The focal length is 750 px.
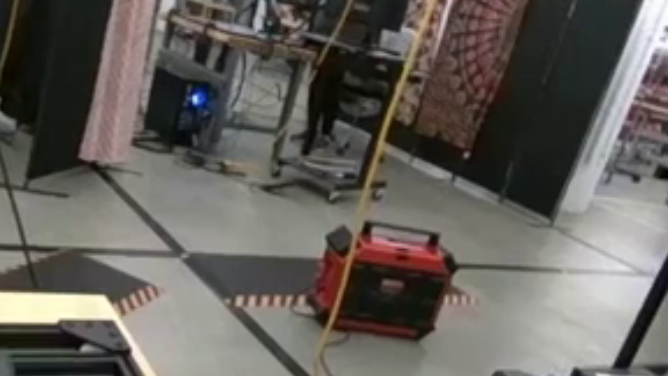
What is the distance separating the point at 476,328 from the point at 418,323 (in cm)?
44.2

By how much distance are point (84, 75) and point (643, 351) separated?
2798 mm

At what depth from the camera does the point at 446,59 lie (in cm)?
571.0

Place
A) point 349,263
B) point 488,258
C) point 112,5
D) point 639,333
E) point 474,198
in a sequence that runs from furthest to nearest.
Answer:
point 474,198, point 488,258, point 112,5, point 639,333, point 349,263

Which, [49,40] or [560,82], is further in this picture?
[560,82]

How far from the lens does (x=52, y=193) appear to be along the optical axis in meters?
3.509

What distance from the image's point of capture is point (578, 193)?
17.985 ft

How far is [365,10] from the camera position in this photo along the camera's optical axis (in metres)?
4.332

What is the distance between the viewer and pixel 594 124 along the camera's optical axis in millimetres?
5253

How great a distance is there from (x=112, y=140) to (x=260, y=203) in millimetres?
966

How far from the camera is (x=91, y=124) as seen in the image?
3695mm

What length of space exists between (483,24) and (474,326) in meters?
2.758

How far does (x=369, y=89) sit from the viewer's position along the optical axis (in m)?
4.690

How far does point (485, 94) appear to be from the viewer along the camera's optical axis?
558.2cm

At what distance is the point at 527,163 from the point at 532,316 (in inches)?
77.20

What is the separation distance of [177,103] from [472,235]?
79.24 inches

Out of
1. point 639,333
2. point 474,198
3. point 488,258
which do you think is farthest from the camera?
point 474,198

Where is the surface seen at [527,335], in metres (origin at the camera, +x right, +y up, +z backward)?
(0.843, -0.664, -3.487)

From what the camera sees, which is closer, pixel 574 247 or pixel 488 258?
pixel 488 258

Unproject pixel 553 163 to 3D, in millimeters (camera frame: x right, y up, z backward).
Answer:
(1425, 143, -5388)

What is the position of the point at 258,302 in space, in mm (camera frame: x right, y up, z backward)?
(-305, -460, -2974)

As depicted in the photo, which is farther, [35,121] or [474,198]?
[474,198]

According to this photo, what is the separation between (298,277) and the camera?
335.8 cm
